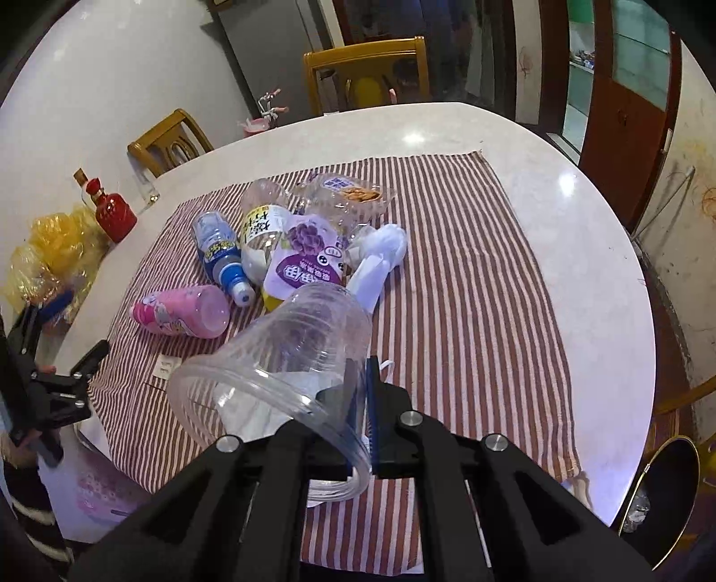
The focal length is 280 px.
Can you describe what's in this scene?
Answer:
A white table in a home is partly covered by a cloth, with bottles, plastic packaging and a crumpled white item gathered on it. A black gripper is at a clear plastic cup in the foreground, and another dark gripper is visible at the left. Wooden chairs, a cabinet with glass panels and a bin surround the table.
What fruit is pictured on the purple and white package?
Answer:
It shows a bunch of purple grapes.
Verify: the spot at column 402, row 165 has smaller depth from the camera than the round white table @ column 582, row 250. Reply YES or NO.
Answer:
NO
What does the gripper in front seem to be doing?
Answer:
Picking up or moving a clear plastic cup
